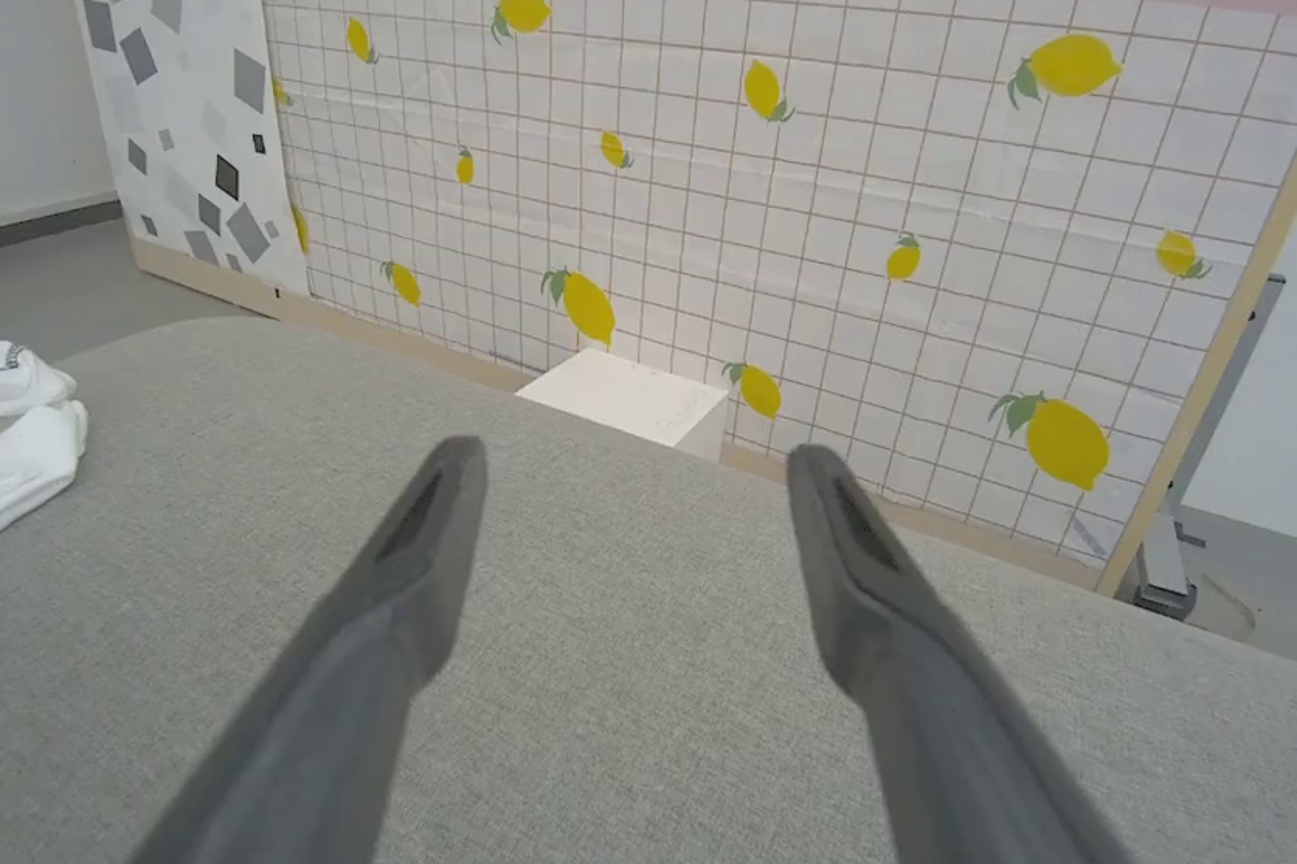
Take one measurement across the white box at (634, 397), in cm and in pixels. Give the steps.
True size ~ 24.4 cm
Edges: (550, 369), (724, 427)
Size in pixels = sqrt((724 - 550)**2 + (427 - 369)**2) = 183 px
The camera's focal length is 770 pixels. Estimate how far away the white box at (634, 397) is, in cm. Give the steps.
Depth = focal length * true size / size in pixels = 770 * 24.4 / 183 = 102.7 cm
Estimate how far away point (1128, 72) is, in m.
0.651
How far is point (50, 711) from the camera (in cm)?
26.9
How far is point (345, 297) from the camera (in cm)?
132.4
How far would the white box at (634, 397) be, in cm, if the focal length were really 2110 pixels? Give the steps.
Depth = focal length * true size / size in pixels = 2110 * 24.4 / 183 = 281.3 cm
